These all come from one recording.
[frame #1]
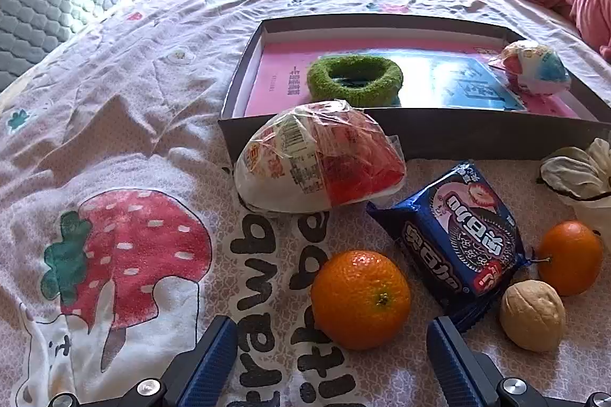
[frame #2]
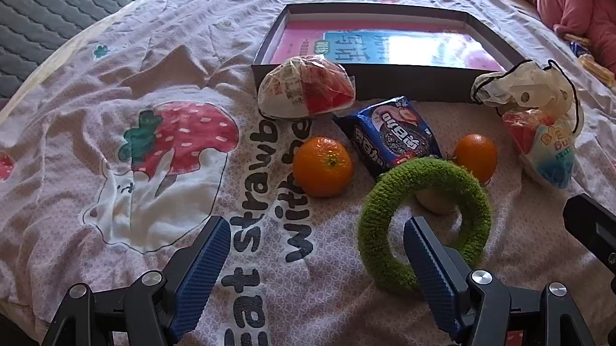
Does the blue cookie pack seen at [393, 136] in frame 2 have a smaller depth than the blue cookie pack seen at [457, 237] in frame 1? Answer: no
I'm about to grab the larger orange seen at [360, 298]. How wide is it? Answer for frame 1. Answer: around 4 cm
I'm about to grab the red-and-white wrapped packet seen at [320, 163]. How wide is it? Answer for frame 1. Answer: around 5 cm
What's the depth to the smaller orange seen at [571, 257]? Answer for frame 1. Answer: around 13 cm
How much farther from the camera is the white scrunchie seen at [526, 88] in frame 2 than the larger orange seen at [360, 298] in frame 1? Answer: 6 cm
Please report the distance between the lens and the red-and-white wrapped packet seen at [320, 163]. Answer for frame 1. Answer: around 13 cm
